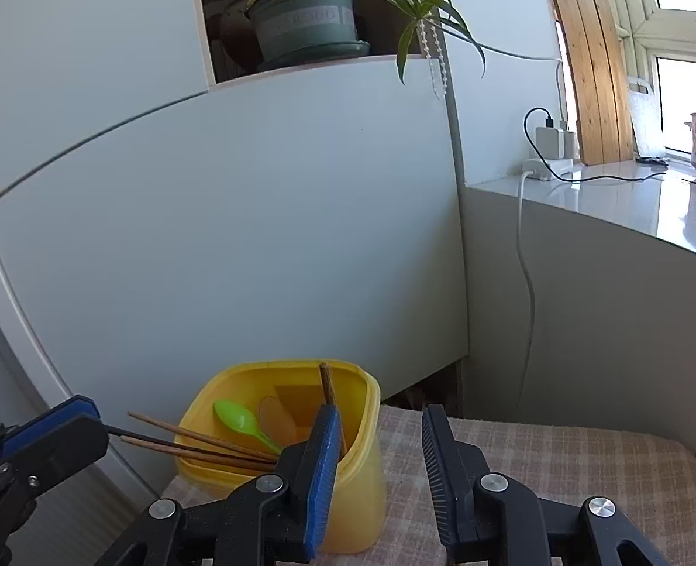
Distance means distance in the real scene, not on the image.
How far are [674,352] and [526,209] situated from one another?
25.1cm

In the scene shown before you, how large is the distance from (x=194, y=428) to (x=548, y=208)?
1.409 feet

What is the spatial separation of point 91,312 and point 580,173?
76.1cm

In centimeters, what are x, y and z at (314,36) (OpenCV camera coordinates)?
(-4.9, -30.4, 36.7)

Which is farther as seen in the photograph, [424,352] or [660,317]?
[424,352]

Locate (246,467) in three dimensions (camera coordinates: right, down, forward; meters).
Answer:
(-0.072, 0.124, 0.216)

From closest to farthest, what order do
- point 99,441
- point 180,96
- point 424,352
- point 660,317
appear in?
point 99,441 < point 660,317 < point 180,96 < point 424,352

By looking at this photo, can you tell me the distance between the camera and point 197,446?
229 mm

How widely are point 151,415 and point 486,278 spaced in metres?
0.533

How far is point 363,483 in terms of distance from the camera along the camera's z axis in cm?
20.6

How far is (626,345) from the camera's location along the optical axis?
313mm

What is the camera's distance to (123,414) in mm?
401

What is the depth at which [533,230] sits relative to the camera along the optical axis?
1.336 ft

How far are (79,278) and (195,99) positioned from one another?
237 millimetres

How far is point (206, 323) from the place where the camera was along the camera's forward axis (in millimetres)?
422

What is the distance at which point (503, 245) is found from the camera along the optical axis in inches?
18.41

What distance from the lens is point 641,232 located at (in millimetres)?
268

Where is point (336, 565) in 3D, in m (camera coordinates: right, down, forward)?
(-0.016, 0.234, 0.233)

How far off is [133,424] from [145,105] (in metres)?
0.404

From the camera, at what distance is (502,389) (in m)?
0.565

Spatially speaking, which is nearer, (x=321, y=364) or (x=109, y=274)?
(x=321, y=364)

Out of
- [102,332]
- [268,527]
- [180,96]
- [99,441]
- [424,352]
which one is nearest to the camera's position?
[268,527]

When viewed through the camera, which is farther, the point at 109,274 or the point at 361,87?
the point at 361,87
